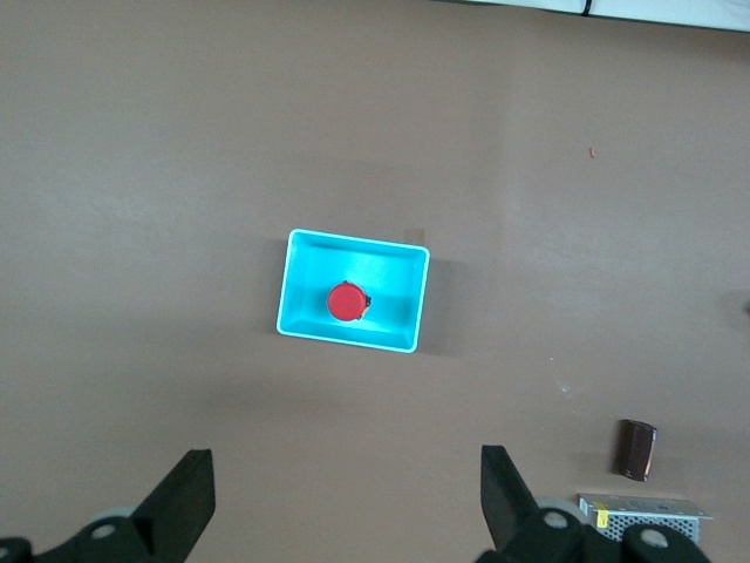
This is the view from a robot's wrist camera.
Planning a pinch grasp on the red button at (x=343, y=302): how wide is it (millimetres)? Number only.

40

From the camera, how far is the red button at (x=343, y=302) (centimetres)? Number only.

45.9

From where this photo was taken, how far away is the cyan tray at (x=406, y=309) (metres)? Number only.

0.535

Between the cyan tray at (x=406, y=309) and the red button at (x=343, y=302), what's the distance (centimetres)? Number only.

10.2

